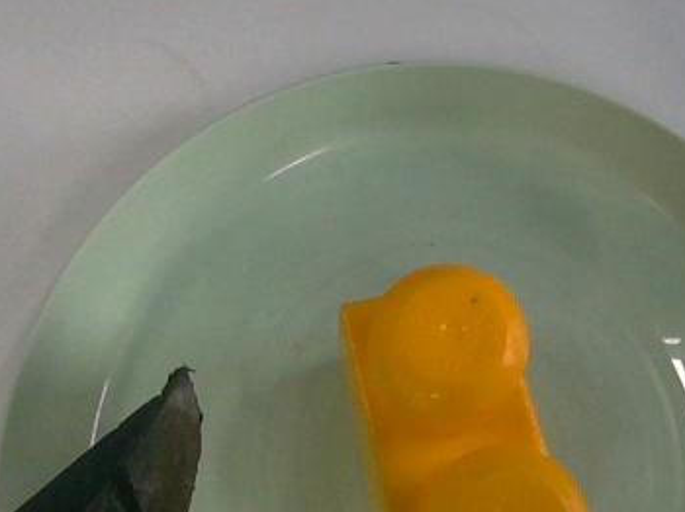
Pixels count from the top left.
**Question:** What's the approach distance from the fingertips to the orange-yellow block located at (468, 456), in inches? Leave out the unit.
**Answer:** 0.7

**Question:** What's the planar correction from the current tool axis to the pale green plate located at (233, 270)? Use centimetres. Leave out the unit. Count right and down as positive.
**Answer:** [-5.7, 2.7]

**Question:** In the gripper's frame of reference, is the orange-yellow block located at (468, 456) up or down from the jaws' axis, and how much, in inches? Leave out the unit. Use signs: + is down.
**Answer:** 0.9

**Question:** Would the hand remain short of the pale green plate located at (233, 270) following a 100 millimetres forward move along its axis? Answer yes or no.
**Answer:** No

